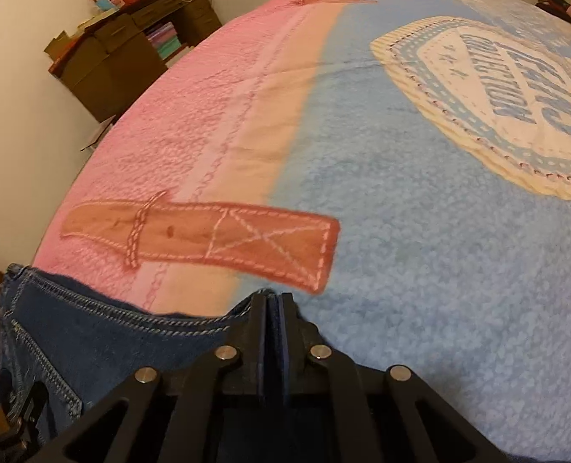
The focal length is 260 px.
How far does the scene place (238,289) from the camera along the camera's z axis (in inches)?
4.30

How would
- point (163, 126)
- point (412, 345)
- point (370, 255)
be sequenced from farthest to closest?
point (163, 126) > point (370, 255) > point (412, 345)

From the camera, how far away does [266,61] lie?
0.675 ft

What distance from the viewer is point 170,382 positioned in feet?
0.207

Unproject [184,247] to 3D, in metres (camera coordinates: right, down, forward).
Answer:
(-0.051, 0.008, 0.124)

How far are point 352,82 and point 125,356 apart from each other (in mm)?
233

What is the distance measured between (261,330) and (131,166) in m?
0.168

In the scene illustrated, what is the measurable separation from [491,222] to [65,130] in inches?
73.74

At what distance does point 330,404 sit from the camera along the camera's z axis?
0.180ft

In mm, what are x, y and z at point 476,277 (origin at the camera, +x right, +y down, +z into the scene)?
(82, 19, 86)

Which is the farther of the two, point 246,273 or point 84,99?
point 84,99

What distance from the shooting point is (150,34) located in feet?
3.443

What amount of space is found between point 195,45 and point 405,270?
204.6 cm

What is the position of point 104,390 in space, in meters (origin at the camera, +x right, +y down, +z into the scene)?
(-0.097, 0.088, 0.094)

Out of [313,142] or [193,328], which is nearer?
[193,328]

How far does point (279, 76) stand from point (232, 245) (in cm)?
15.4

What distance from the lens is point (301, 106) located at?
0.164 m

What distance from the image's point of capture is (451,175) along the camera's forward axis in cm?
11.4

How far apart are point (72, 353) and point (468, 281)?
0.220 m

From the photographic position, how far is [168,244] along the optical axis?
0.417ft

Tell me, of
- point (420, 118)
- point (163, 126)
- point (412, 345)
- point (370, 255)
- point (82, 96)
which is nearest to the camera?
point (412, 345)

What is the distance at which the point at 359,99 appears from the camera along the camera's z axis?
158 millimetres

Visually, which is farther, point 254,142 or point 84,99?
point 84,99
